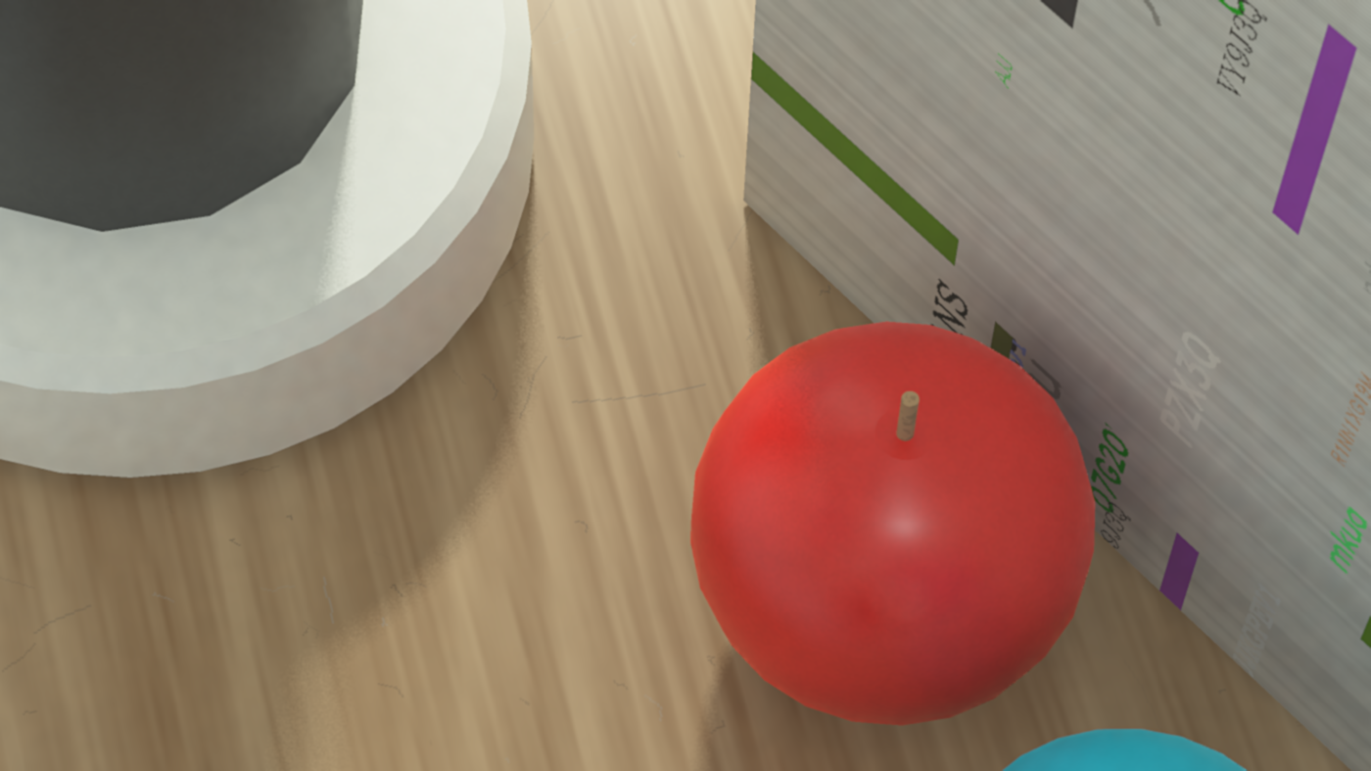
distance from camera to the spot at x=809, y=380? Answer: roughly 533 mm
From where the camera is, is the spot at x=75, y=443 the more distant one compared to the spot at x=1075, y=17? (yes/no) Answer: yes
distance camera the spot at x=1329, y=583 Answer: roughly 527 mm
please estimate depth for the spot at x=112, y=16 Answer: roughly 515 mm
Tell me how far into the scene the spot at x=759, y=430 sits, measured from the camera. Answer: roughly 531 mm
